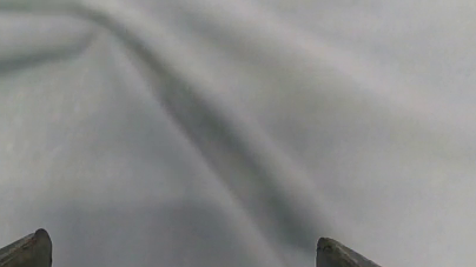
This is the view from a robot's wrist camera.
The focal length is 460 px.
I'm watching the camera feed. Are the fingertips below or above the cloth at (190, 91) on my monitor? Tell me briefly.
In the shot, the fingertips are below the cloth at (190, 91).

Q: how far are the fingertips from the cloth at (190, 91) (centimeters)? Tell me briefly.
The distance from the fingertips to the cloth at (190, 91) is 7.4 centimeters.

